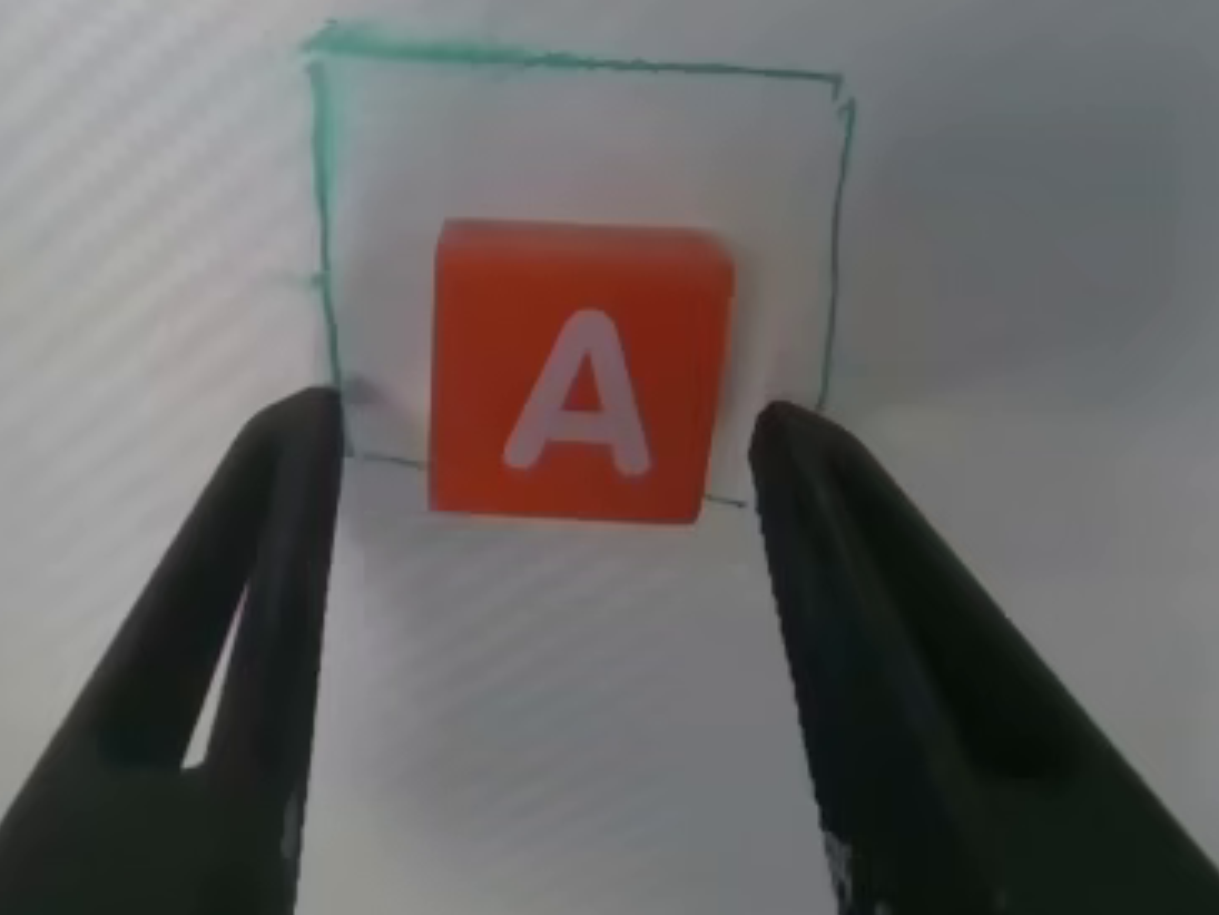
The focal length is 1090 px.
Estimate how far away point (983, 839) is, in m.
0.080
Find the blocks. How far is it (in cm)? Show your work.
Position in the image: (579, 372)
Edges: (436, 364), (720, 378)
Size in pixels = sqrt((720 - 436)^2 + (378 - 364)^2) = 284 px
Real size: about 2.9 cm
Depth = focal length * real size / size in pixels = 1090 * 2.9 / 284 = 11.1 cm
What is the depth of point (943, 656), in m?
0.102
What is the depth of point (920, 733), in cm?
9.0
